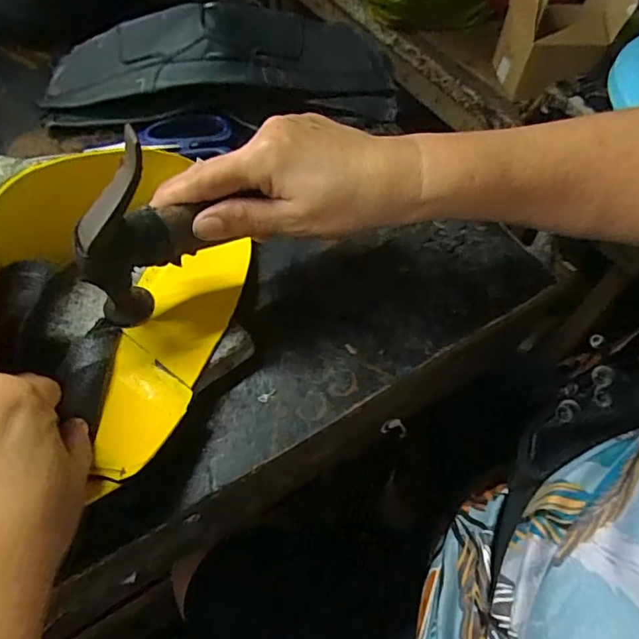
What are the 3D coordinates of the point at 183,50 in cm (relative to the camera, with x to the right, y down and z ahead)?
(-10.7, -21.1, 41.6)

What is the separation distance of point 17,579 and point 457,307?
0.285m

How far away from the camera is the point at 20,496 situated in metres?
0.177

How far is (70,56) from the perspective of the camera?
0.489 m

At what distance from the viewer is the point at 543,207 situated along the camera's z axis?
0.982 ft

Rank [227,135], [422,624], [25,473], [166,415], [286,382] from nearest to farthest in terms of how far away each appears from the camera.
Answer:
[25,473]
[166,415]
[286,382]
[422,624]
[227,135]

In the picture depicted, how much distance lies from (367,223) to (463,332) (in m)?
0.110

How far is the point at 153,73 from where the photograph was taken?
1.388 ft

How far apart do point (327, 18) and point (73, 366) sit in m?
1.197

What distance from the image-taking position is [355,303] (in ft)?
1.166

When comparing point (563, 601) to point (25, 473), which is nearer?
point (25, 473)

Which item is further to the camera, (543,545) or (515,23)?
(515,23)

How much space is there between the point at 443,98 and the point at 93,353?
92.8 cm

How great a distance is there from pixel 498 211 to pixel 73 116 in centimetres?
36.0

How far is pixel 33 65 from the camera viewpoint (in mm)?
505

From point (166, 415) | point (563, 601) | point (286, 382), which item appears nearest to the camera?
point (563, 601)

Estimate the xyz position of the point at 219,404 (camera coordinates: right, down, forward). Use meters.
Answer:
(-0.060, 0.051, 0.316)

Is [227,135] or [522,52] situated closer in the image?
[227,135]

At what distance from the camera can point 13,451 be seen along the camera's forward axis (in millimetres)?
185

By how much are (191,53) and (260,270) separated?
189mm

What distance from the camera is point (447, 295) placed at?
364 mm

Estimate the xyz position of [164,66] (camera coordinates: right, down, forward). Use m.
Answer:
(-0.123, -0.200, 0.421)

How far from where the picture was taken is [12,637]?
5.96 inches
